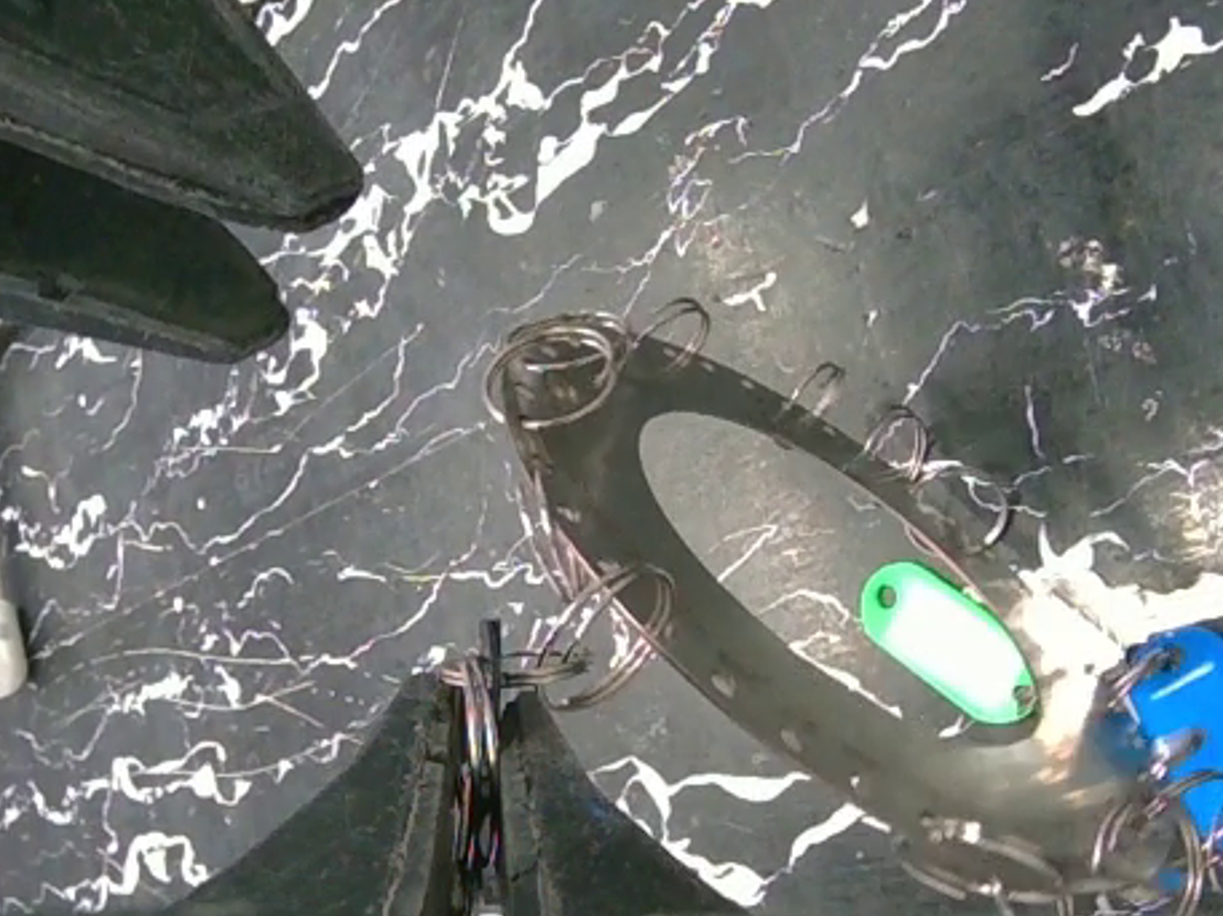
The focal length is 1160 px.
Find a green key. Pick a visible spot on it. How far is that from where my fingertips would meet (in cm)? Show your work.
Where the fingertips would meet: at (477, 706), depth ≈ 14.9 cm
Green key: at (929, 625), depth ≈ 27.2 cm
Ahead = object depth - fingertip depth = 27.2 - 14.9 = 12.3 cm
Right of the fingertips ≈ 10.4 cm
Down from the fingertips ≈ -0.4 cm
Straight-line distance = √(ahead² + right² + down²) = √(12.3² + 10.4² + (-0.4)²) = 16.1 cm
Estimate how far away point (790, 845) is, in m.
0.30
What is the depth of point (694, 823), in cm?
32.7
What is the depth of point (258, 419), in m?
0.47
